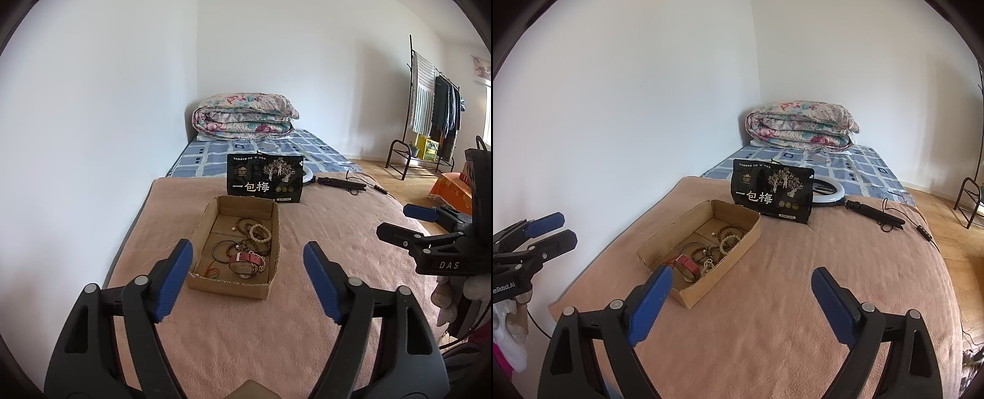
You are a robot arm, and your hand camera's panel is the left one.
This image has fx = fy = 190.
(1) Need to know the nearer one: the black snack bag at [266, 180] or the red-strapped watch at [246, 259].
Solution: Going with the red-strapped watch.
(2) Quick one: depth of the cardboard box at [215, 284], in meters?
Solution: 0.294 meters, roughly.
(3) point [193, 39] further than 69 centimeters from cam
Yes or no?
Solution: yes
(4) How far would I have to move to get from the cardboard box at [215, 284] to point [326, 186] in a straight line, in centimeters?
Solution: Somewhere around 57.5 centimeters.
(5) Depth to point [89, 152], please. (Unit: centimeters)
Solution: Approximately 29.8 centimeters.
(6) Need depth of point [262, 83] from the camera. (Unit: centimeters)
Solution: Close to 151.7 centimeters.
